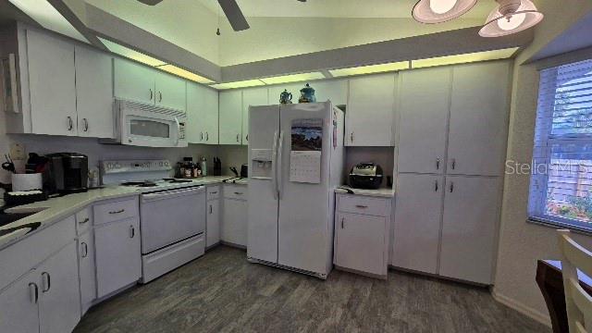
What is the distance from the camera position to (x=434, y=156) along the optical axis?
2418 mm

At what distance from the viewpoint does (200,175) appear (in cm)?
351

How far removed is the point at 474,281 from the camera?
2311mm

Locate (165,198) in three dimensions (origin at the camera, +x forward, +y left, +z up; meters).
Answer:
(2.40, 1.33, -0.32)

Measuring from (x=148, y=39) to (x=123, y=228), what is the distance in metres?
1.74

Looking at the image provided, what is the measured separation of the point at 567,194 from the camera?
5.93 feet

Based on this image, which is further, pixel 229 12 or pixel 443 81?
pixel 443 81

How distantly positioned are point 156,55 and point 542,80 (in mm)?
3399

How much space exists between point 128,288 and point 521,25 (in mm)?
3560

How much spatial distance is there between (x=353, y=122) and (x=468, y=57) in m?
1.20

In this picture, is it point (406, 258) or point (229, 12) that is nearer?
point (229, 12)

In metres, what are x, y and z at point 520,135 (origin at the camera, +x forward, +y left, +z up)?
(2.02, -1.92, 0.26)

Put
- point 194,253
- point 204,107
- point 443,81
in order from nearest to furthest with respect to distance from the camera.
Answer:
point 443,81 < point 194,253 < point 204,107

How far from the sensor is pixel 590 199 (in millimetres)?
1702

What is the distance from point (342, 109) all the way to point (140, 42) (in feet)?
7.18

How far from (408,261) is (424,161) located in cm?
109

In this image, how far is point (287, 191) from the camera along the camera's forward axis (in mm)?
2541

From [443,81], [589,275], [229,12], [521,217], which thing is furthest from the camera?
[443,81]

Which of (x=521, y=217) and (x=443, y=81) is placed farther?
(x=443, y=81)

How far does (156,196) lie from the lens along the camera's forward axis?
230cm

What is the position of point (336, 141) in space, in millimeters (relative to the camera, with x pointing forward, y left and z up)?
(2576, -439, 278)

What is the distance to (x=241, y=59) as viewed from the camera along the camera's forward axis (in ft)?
10.9

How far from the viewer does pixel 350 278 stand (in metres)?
2.48
